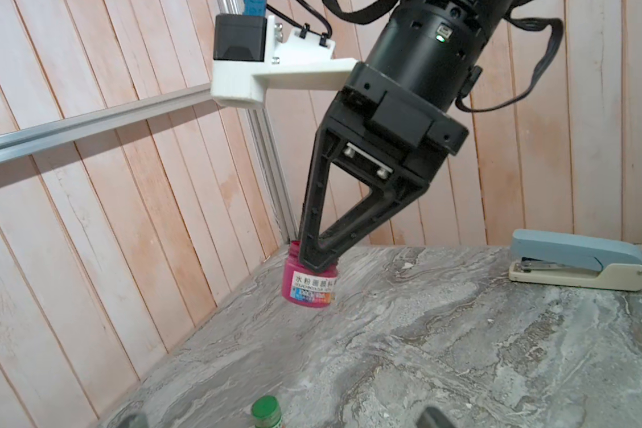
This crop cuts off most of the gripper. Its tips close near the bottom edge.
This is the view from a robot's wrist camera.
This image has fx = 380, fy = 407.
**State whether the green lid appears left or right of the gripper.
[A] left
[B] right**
[A] left

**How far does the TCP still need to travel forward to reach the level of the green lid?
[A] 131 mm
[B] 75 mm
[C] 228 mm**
[C] 228 mm

